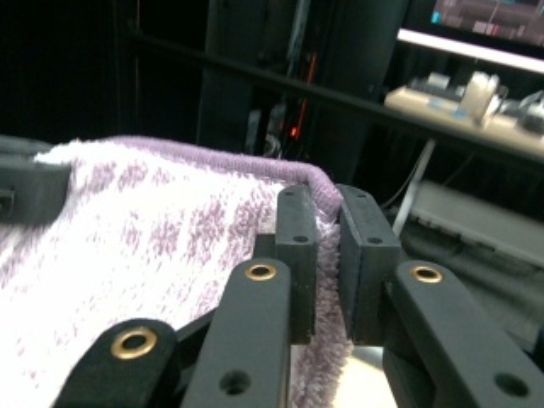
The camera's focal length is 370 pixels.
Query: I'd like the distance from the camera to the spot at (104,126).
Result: 137.3cm.
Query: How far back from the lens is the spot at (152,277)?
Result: 12.0cm.
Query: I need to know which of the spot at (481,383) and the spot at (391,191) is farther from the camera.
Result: The spot at (391,191).
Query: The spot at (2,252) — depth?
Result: 14.3cm.
